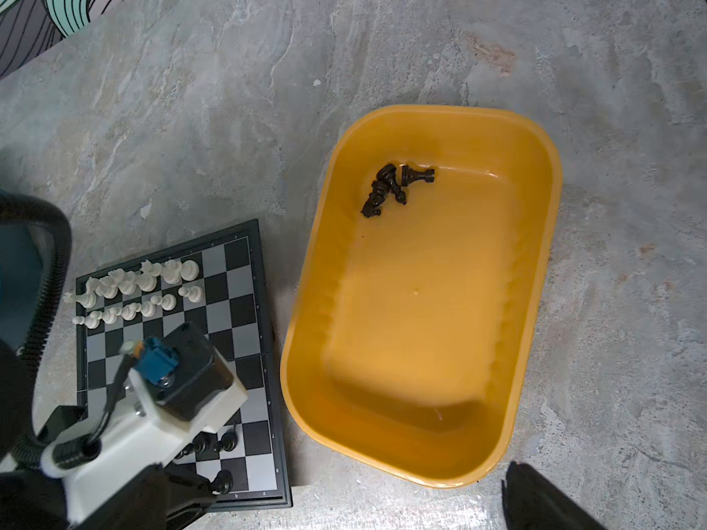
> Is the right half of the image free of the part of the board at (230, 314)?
Yes
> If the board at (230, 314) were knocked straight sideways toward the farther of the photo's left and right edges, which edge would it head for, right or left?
Right
